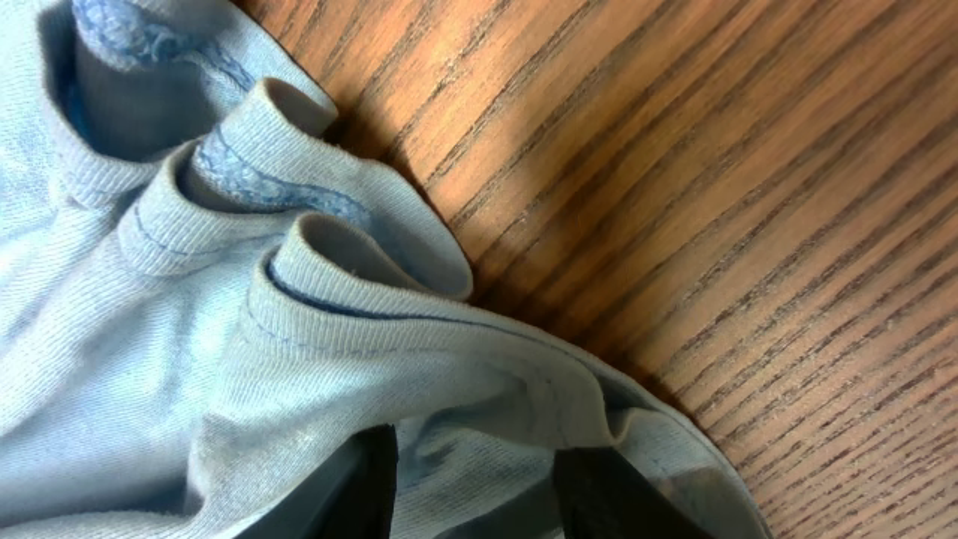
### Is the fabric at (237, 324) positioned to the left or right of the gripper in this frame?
left

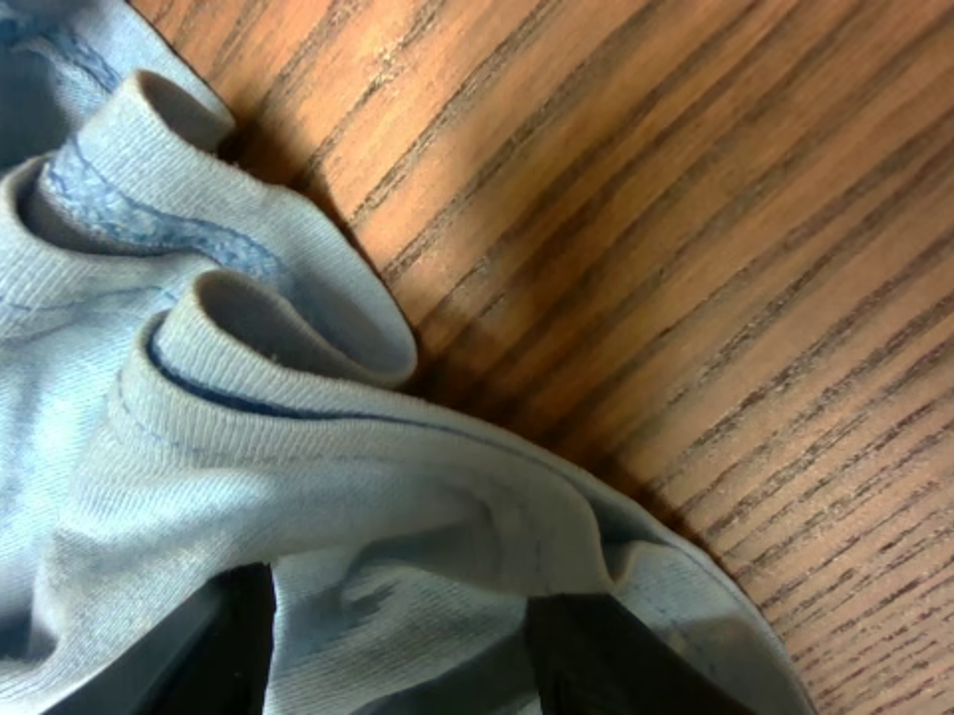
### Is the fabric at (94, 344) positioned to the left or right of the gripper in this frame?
left

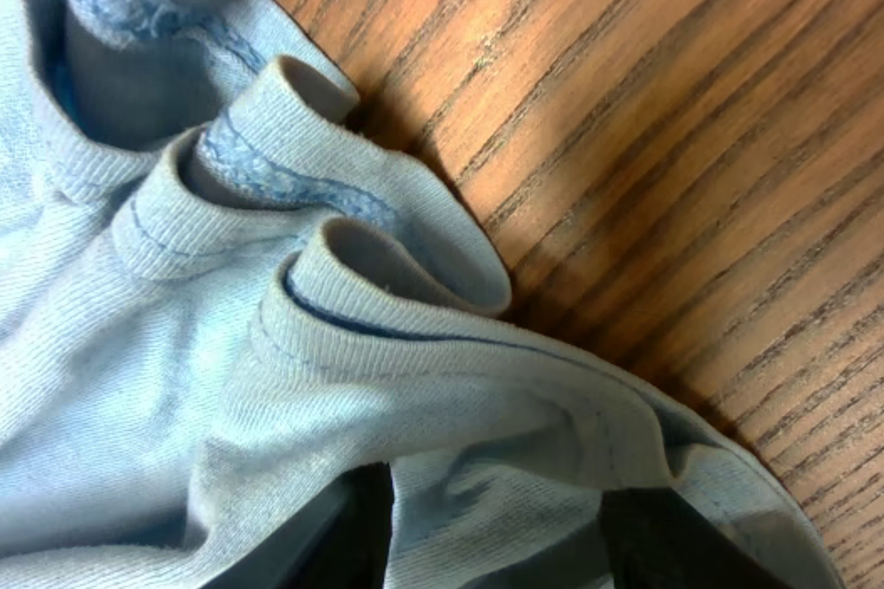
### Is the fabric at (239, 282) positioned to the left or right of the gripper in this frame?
left

